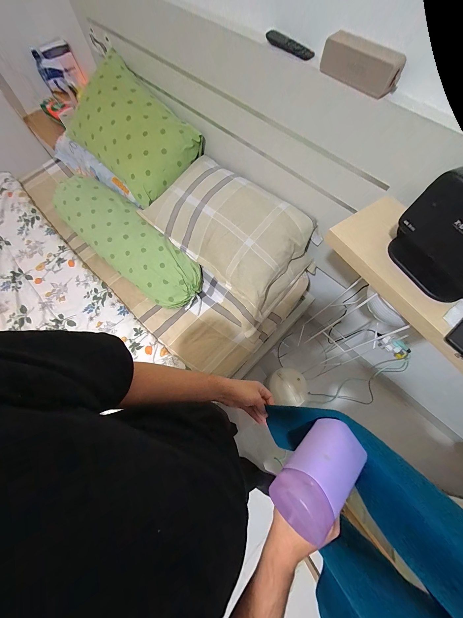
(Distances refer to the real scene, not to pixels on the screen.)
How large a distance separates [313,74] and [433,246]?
0.759m

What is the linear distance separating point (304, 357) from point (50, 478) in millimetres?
1324

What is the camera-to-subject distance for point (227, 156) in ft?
3.374

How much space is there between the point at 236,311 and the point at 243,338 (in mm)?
113

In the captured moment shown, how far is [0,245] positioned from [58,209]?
0.989 ft

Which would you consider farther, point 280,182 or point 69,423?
point 280,182

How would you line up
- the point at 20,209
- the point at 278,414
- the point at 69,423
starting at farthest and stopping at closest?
1. the point at 20,209
2. the point at 278,414
3. the point at 69,423

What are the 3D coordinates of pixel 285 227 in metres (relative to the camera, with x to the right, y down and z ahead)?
(0.183, -0.277, 0.783)

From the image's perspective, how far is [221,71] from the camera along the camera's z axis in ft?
3.101

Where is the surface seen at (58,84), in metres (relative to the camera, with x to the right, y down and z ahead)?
(-0.879, -1.140, 1.167)

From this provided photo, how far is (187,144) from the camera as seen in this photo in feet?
2.981

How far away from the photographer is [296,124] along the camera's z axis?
2.894 ft

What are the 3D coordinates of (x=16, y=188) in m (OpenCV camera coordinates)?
(-1.080, -0.605, 1.155)

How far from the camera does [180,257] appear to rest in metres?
0.910

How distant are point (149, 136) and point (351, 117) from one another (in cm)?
74.9

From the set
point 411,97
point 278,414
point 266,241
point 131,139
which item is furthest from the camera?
point 411,97

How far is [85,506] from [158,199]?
960mm

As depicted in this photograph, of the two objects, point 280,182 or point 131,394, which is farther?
point 280,182

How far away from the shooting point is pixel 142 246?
36.53 inches

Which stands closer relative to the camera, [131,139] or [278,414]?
[278,414]

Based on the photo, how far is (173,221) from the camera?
35.44 inches

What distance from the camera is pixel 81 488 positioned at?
336 mm

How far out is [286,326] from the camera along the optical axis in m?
1.149
